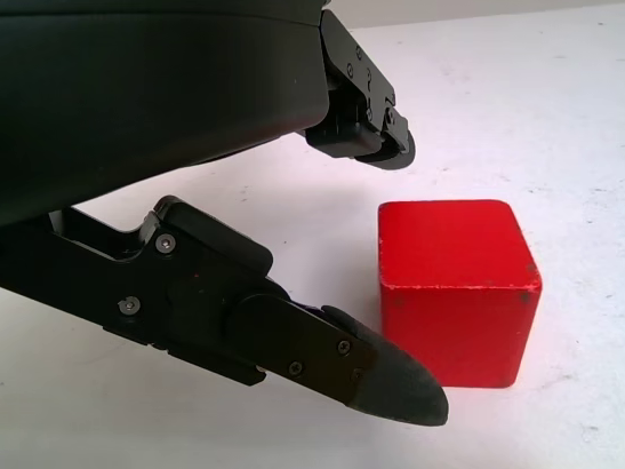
Does the red block at 458,273 measure wider than 2.6 cm across?
Yes
How long is the red block at 458,273 from one end to the other? Measure in centimeters.
Approx. 6.9 cm
Depth to the red block at 458,273, please. Measure in centimeters.
Approx. 14.3 cm
